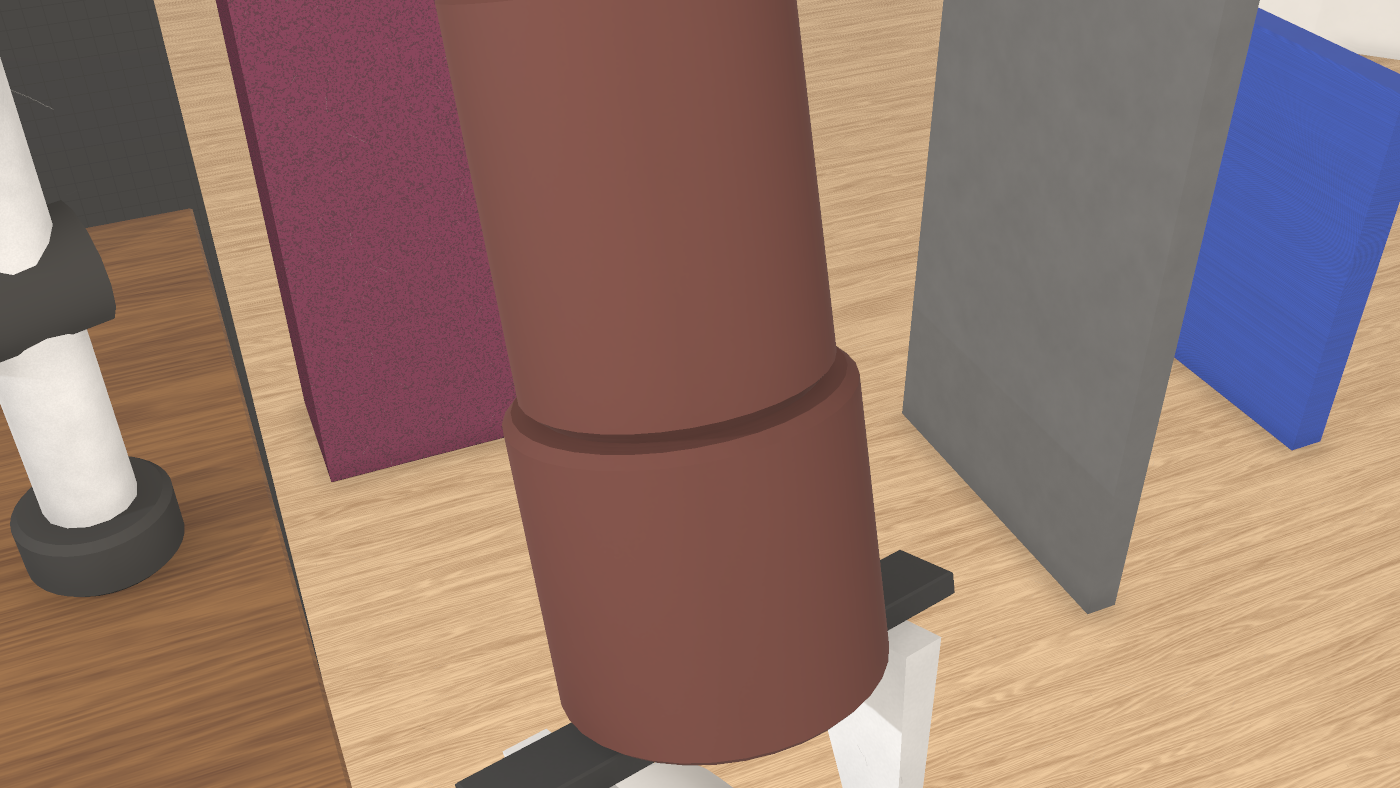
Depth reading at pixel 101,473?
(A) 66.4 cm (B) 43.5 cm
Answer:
A
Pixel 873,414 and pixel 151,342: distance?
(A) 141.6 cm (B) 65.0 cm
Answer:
A
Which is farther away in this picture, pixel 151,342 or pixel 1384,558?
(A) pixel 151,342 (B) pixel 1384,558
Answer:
B
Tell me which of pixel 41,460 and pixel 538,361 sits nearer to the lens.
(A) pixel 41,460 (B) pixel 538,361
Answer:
B
